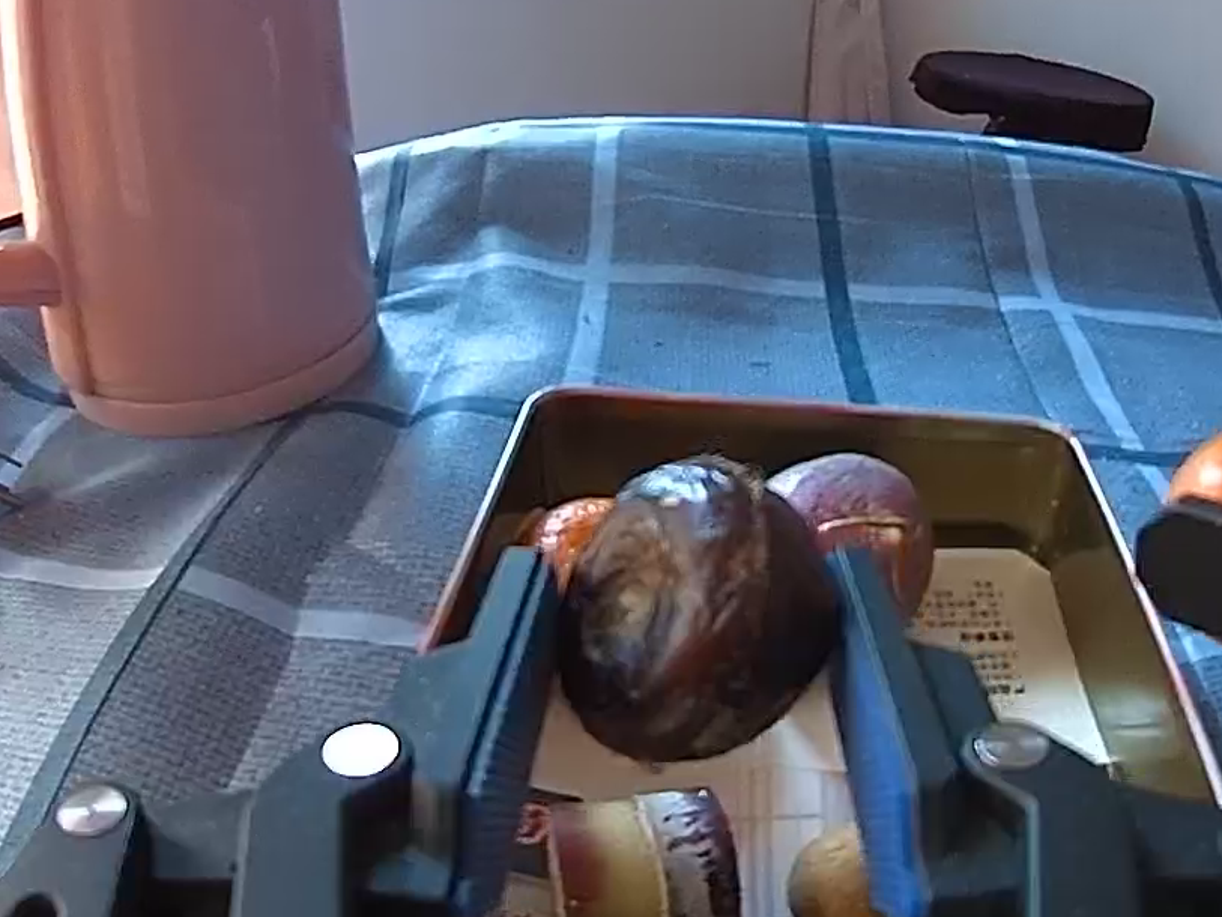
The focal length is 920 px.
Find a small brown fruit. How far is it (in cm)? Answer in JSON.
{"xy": [834, 886], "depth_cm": 14.2}
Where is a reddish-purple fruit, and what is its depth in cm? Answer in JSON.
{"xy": [863, 516], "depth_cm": 19.9}
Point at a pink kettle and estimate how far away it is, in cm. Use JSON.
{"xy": [170, 125], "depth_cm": 26.5}
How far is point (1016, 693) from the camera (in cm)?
20.8
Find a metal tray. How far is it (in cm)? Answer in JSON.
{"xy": [1088, 507], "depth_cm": 21.6}
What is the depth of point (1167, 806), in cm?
7.0
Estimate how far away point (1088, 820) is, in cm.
6.5
